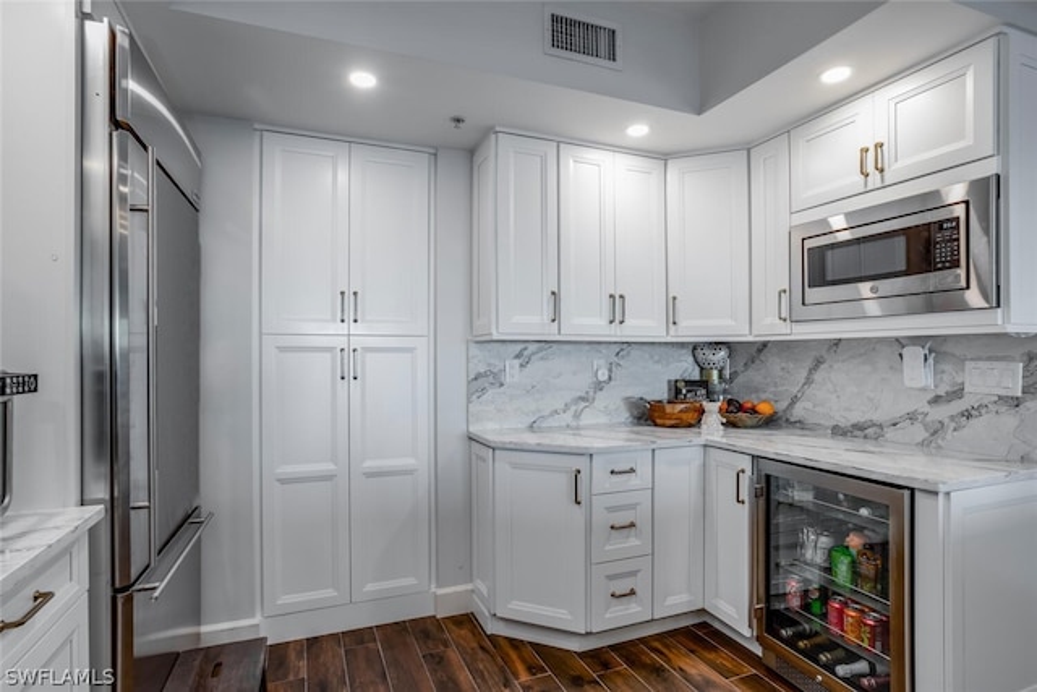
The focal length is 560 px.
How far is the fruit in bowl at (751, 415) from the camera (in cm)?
292.8
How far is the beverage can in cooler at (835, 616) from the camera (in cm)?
210.7
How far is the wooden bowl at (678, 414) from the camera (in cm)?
298.6
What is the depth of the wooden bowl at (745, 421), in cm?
289.8
